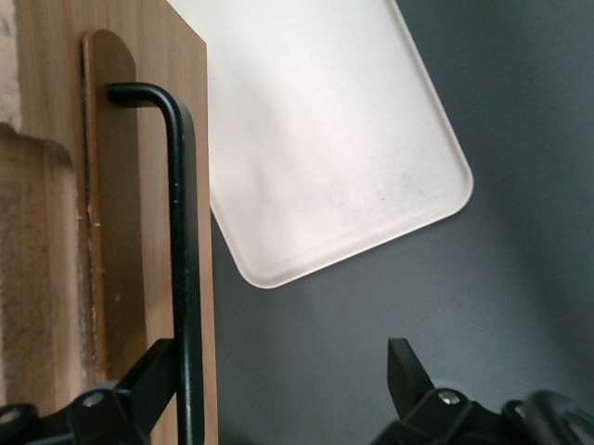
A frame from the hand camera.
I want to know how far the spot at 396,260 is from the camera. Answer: 39 centimetres.
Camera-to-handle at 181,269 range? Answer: 14 centimetres.
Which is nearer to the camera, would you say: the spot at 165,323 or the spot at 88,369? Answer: The spot at 88,369.
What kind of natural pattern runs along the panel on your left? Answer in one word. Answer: Woodgrain
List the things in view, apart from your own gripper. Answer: Wooden panel, black handle, white tray, grey surface
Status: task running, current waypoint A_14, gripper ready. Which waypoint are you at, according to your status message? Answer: I am at waypoint A_14.
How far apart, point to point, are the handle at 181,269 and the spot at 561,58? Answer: 42 centimetres.
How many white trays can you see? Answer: I can see one white tray.
